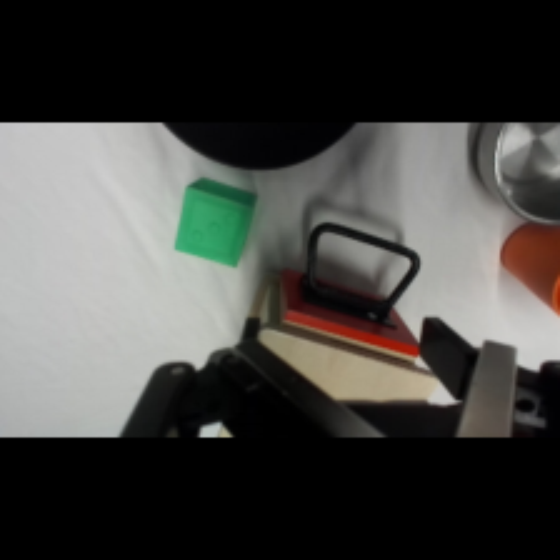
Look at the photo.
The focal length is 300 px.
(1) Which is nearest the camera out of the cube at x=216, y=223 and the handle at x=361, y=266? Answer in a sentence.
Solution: I'd say the cube.
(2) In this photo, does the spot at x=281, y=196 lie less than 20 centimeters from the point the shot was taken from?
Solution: no
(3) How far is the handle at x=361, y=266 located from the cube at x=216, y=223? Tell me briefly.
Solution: Approximately 15.8 centimeters.
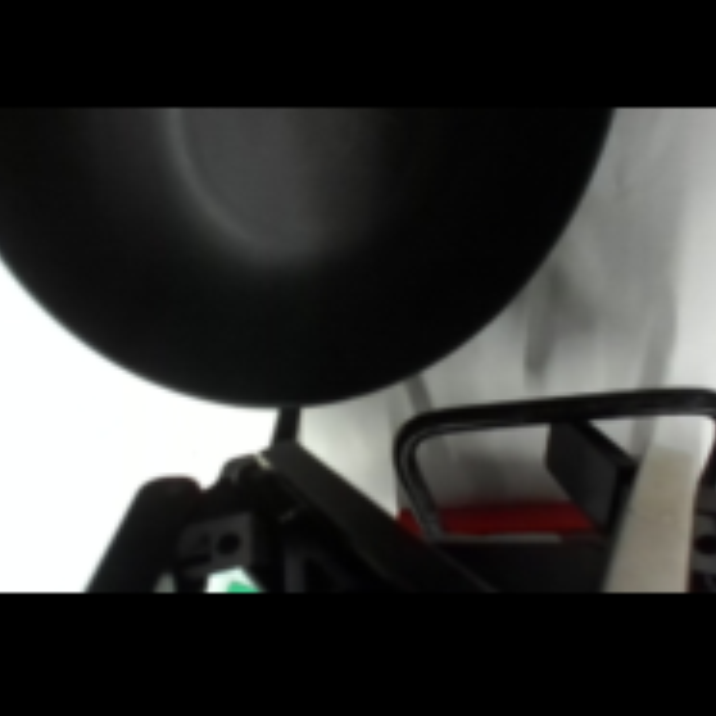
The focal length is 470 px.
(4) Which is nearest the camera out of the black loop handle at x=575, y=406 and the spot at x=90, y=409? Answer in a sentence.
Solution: I'd say the black loop handle at x=575, y=406.
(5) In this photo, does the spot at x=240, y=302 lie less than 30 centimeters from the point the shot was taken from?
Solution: yes
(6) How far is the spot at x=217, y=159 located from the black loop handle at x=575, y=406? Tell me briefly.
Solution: Approximately 15.3 centimeters.
